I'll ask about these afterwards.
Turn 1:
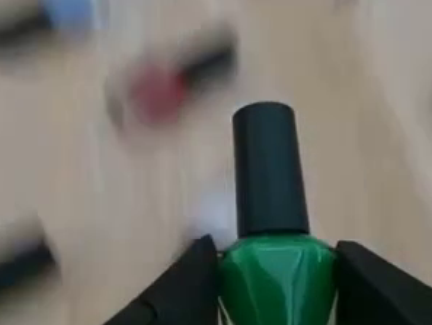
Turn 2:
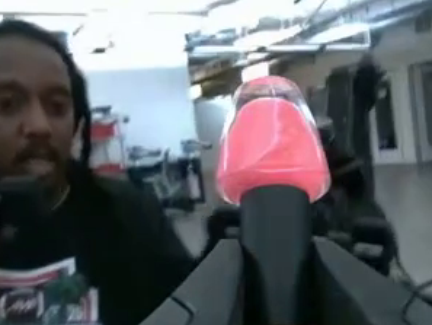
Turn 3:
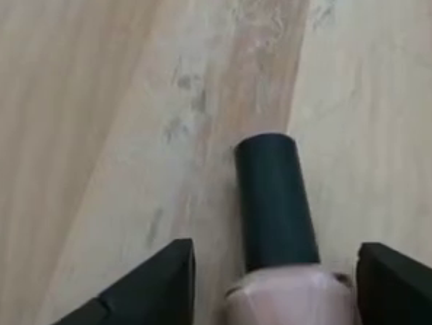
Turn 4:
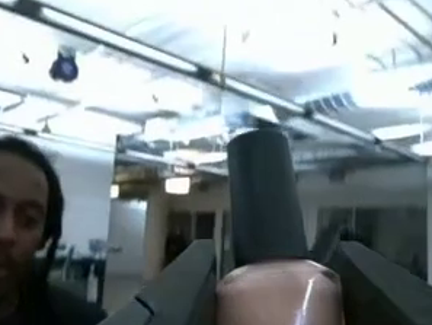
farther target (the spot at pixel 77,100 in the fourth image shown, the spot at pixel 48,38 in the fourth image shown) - the spot at pixel 77,100 in the fourth image shown
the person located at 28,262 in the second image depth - 54.2 cm
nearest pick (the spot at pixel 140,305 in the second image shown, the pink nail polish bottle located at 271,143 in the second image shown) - the pink nail polish bottle located at 271,143 in the second image shown
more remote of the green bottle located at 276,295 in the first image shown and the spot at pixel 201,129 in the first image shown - the spot at pixel 201,129 in the first image shown
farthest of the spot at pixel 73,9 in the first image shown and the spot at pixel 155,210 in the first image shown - the spot at pixel 73,9 in the first image shown
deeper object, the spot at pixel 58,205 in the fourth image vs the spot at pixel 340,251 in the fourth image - the spot at pixel 58,205 in the fourth image
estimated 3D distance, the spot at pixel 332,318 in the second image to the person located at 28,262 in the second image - 52.5 cm
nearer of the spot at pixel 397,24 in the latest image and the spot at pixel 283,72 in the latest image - the spot at pixel 397,24 in the latest image
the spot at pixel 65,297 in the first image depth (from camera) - 16.6 cm
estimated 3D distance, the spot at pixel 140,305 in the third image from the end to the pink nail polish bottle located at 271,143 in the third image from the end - 52.4 cm
